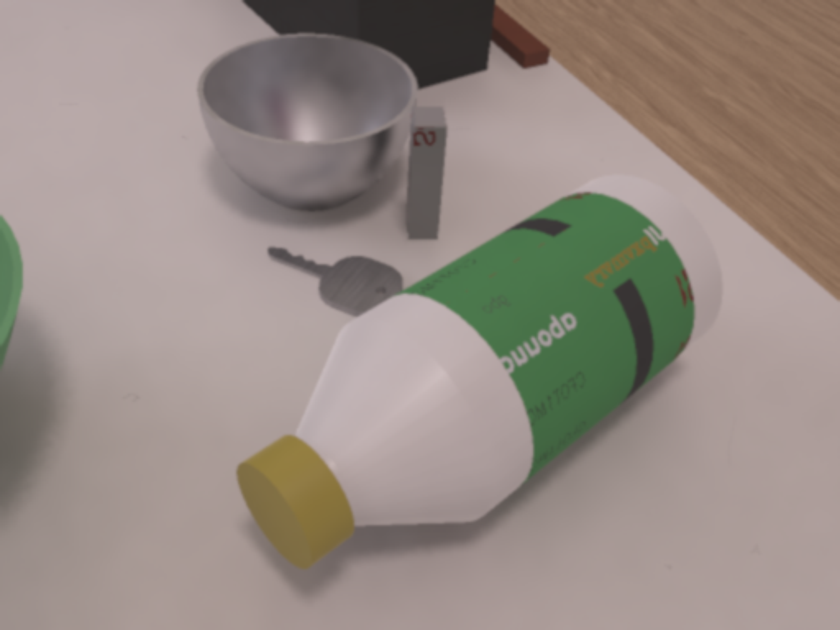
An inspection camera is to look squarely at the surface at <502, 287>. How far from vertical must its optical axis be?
1 degree

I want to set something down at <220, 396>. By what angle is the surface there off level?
0 degrees

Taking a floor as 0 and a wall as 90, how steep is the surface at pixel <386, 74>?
83 degrees

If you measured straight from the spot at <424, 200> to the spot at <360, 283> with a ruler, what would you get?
0.040 m

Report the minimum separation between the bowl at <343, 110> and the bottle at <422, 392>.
0.066 m

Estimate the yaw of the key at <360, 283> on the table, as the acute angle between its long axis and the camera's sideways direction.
27 degrees

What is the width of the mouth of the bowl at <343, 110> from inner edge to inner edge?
0.079 m

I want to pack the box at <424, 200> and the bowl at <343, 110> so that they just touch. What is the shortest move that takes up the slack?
0.004 m

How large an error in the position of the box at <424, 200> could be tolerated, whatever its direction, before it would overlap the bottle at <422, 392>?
0.046 m

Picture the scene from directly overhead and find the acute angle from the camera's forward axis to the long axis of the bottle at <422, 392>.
44 degrees

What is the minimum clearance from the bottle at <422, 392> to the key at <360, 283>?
0.035 m

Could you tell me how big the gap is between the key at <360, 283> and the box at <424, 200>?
0.019 m

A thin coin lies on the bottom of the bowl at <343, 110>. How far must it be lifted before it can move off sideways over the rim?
0.042 m

